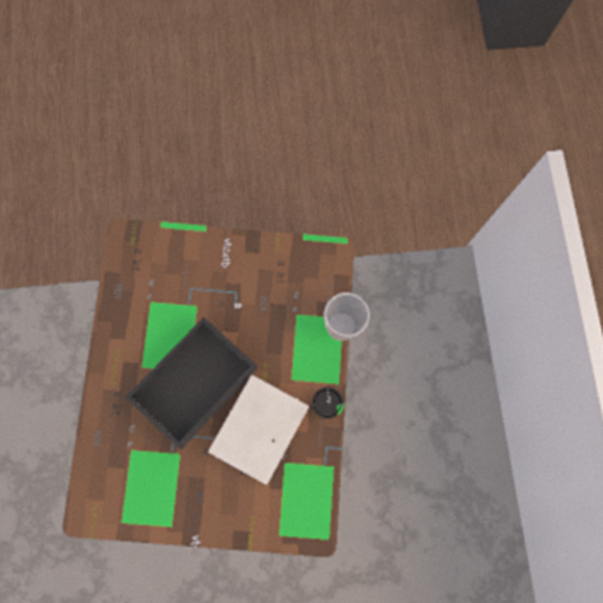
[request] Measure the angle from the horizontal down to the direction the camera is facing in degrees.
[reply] 74 deg
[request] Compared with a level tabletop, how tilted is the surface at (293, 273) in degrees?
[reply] 0 deg
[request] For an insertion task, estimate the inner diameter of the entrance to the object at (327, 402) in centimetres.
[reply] 4.8 centimeters
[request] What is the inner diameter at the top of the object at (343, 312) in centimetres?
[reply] 6.7 centimeters
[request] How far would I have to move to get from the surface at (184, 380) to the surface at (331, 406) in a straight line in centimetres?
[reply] 25.0 centimeters
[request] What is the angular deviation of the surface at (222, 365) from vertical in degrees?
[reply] 90 deg
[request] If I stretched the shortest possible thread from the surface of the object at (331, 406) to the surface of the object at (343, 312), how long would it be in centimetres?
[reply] 8.1 centimeters
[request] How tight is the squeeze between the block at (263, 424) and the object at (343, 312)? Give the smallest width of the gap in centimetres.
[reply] 12.2 centimeters
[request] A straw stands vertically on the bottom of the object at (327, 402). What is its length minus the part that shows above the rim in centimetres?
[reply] 1.1 centimeters
